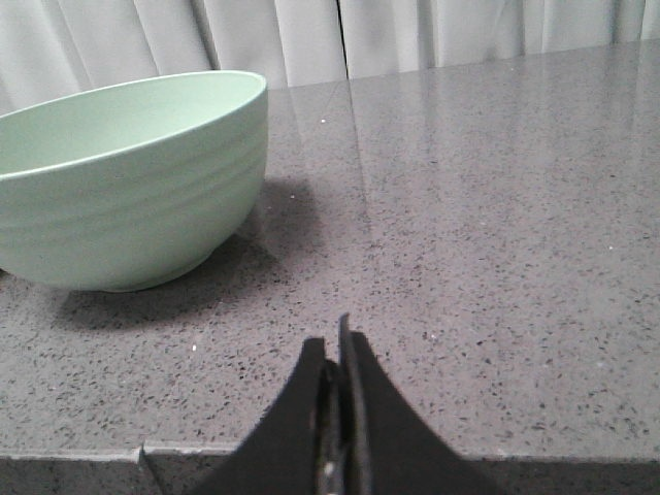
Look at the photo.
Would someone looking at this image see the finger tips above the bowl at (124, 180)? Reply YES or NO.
NO
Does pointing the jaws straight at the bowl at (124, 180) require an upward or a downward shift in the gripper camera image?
up
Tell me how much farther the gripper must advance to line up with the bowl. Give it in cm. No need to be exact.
12 cm
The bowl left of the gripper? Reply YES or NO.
YES
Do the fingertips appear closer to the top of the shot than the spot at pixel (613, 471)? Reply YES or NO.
YES
